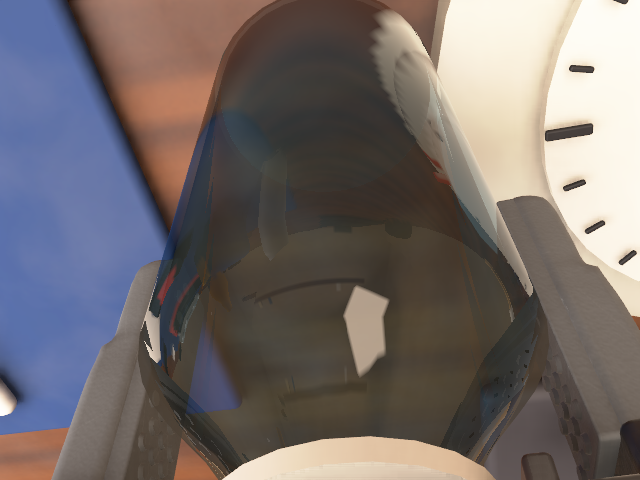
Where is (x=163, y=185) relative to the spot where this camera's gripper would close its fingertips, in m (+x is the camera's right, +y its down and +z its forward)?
(-0.059, -0.023, 0.077)

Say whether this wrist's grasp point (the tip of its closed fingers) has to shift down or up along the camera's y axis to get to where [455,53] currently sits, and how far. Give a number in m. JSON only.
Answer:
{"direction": "up", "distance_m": 0.054}

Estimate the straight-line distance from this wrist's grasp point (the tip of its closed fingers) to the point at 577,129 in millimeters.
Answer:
75

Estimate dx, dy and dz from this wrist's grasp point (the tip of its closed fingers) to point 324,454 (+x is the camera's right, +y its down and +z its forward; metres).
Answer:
(-0.004, 0.019, -0.066)

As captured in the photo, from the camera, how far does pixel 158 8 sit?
0.561 feet

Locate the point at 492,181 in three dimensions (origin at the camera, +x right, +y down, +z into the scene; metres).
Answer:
(0.051, -0.017, 0.178)

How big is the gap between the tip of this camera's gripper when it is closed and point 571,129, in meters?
0.07

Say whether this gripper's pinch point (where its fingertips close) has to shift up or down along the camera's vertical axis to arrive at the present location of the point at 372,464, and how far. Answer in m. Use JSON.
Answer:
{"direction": "down", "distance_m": 0.020}

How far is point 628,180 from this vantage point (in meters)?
0.17

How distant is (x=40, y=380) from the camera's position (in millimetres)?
260

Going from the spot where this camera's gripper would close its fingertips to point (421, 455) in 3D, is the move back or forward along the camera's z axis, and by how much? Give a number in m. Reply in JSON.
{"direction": "back", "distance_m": 0.065}

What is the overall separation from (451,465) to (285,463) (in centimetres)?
1.8

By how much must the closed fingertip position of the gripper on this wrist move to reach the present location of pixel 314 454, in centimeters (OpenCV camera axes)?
(-0.5, 1.9, -6.5)

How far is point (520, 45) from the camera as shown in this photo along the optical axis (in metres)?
0.15

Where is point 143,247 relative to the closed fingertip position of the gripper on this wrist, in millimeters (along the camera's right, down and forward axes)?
(-68, -1, 84)

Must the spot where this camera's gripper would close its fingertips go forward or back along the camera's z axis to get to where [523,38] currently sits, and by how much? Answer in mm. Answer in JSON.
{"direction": "forward", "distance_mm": 21}

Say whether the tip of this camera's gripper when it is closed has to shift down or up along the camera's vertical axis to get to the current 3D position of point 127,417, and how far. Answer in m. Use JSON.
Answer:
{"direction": "down", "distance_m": 0.025}

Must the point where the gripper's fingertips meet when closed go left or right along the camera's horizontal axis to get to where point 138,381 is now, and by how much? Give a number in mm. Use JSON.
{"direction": "left", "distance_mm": 36}
